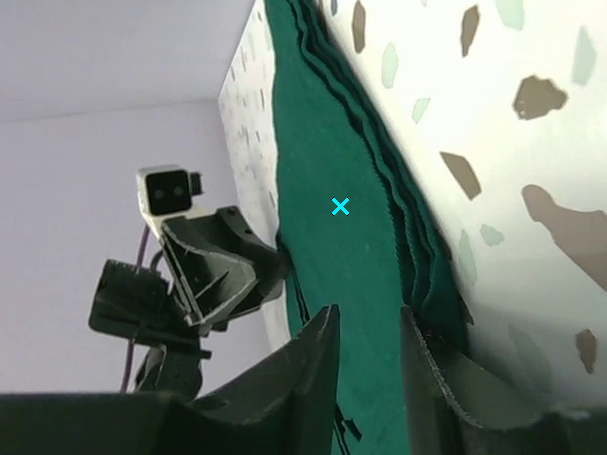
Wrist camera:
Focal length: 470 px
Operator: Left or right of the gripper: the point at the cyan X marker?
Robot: The side of the gripper that the point at the cyan X marker is on is the left.
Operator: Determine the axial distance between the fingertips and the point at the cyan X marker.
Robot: For the fingertips to be even with the point at the cyan X marker, the arm must advance 0.062 m.
